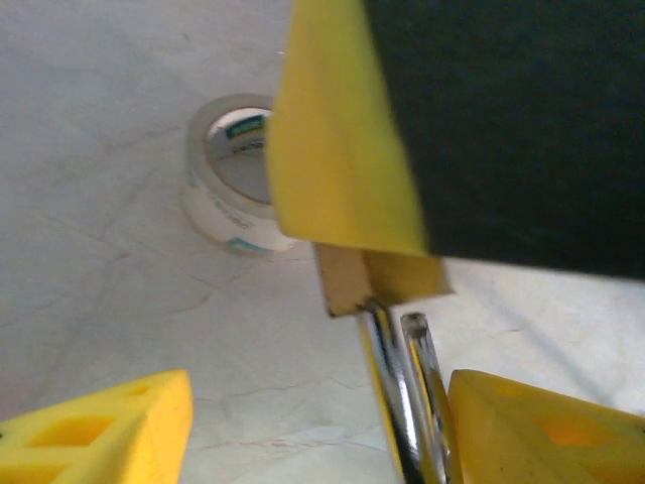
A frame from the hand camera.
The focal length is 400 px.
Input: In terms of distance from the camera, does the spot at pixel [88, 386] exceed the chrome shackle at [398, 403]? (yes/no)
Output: yes
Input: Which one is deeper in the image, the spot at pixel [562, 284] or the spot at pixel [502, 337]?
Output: the spot at pixel [562, 284]
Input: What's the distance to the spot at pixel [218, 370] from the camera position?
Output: 0.221 m
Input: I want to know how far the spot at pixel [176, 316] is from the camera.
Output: 0.227 m
